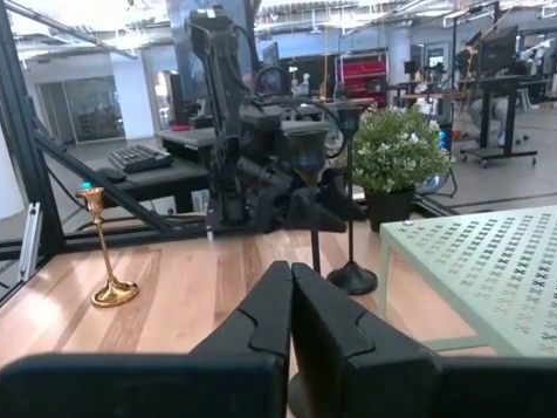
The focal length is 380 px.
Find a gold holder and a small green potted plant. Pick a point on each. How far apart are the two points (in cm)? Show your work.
Gold holder: pixel (117, 293), depth ≈ 53.4 cm
Small green potted plant: pixel (400, 157), depth ≈ 57.3 cm
Gap in the image plane ≈ 45.7 cm
Depth gap = 57.3 - 53.4 = 3.9 cm
Straight-line distance = √(gap in the image plane² + depth gap²) = √(45.7² + 3.9²) = 45.9 cm
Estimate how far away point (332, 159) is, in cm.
56.5
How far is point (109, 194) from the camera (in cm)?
70.1
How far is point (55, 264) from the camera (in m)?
0.679
